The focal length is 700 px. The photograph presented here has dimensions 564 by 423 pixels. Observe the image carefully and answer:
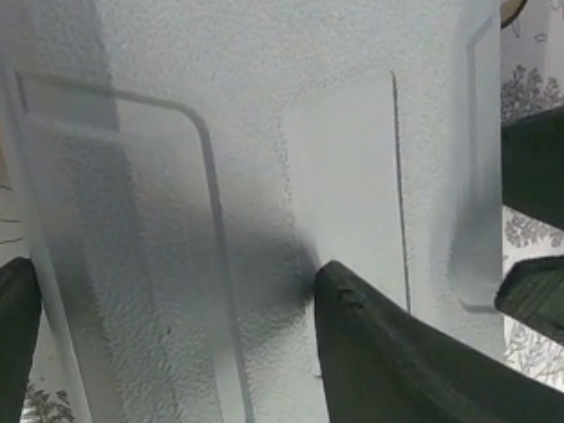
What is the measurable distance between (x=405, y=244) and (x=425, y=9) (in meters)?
0.05

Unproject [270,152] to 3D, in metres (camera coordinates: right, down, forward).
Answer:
(-0.003, -0.012, 0.138)

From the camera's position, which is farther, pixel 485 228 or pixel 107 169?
pixel 485 228

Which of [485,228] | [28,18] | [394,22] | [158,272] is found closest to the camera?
[28,18]

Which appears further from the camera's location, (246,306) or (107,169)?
(246,306)

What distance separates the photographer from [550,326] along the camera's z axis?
0.17 meters

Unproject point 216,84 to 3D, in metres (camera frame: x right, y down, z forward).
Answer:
(-0.012, -0.023, 0.126)

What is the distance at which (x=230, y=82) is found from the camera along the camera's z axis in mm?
128

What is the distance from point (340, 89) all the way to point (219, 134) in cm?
3.1

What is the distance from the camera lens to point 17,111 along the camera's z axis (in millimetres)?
114

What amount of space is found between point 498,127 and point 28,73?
0.12m

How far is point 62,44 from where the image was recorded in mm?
107

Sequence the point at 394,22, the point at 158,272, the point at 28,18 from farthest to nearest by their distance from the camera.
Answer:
the point at 394,22
the point at 158,272
the point at 28,18

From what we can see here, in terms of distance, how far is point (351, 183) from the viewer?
155mm

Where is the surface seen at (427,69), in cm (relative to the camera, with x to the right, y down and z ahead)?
(3.2, -3.2, 16.3)

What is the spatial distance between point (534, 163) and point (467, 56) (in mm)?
83

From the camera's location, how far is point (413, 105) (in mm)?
162

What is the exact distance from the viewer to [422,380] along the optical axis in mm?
88

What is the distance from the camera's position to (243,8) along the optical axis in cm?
12.6

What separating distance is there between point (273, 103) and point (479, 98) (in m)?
0.07

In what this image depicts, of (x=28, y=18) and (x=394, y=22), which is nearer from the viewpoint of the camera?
(x=28, y=18)

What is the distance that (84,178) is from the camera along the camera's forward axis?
0.12 meters
